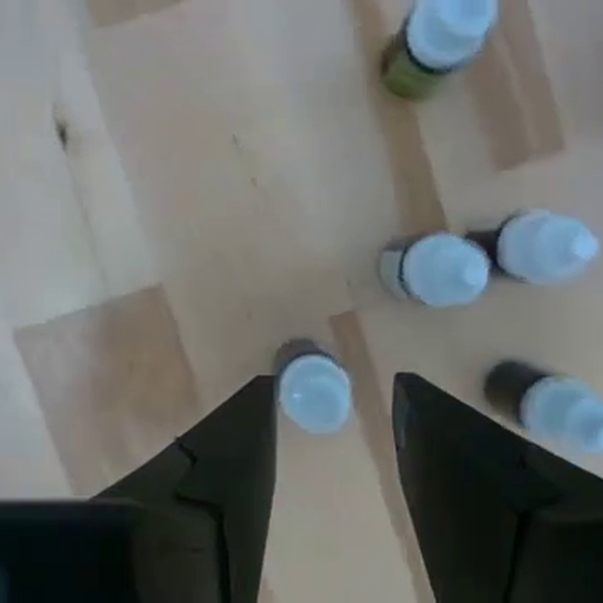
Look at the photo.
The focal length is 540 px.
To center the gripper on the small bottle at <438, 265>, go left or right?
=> Right
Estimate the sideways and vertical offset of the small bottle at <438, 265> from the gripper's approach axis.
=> 2.4 cm to the right, 2.1 cm up
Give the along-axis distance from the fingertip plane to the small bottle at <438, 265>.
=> 2.6 cm
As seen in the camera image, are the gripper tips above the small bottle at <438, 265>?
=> No
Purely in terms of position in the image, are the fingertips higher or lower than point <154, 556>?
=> Higher
